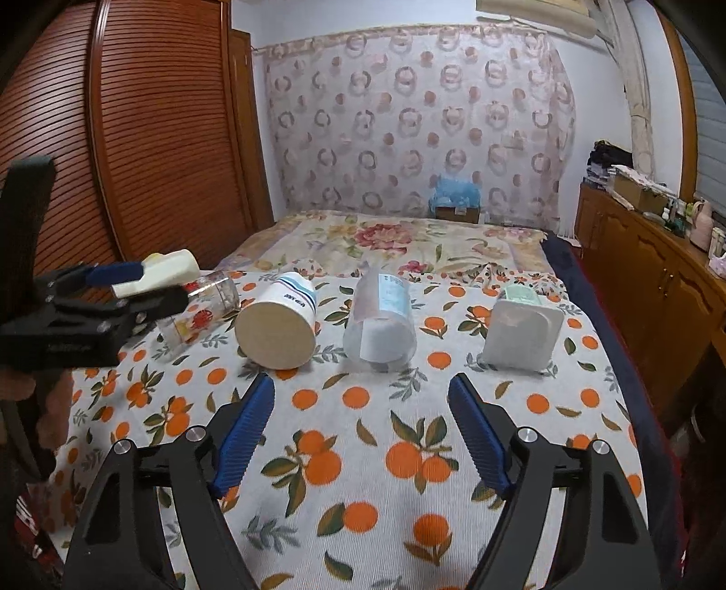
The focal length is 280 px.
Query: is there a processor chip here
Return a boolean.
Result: false
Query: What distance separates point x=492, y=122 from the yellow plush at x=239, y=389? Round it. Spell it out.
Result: not found
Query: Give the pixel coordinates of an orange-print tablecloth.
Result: x=363, y=454
